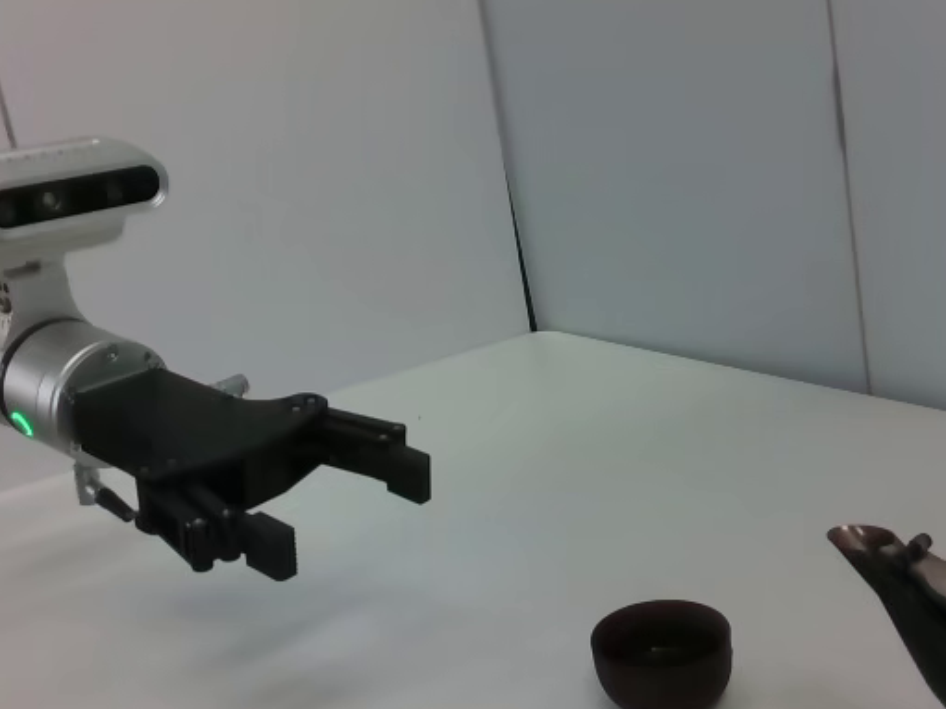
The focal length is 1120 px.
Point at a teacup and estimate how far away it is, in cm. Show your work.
Location: (661, 661)
Opposite edges: (595, 662), (732, 662)
Size in the image = 732 - 595 = 137 px
Physical size: about 4.8 cm
Depth = focal length * physical size / size in the image = 1120 * 4.8 / 137 = 39.2 cm
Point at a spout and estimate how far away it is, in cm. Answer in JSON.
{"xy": [911, 574], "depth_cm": 31.7}
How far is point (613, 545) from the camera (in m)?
0.57
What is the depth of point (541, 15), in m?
0.93
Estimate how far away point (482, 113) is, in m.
1.02
